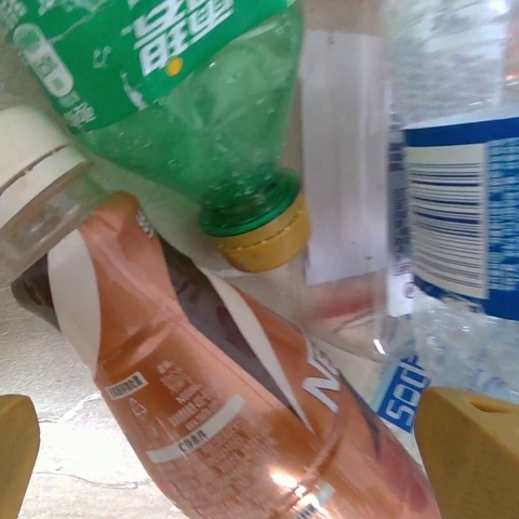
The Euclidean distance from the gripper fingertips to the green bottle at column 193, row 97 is 6.7 centimetres.
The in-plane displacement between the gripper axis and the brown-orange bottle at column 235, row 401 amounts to 0.3 centimetres right and 0.3 centimetres up.
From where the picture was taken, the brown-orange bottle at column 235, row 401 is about 9.2 centimetres away.
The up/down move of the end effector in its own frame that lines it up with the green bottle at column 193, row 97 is 6.3 centimetres up.
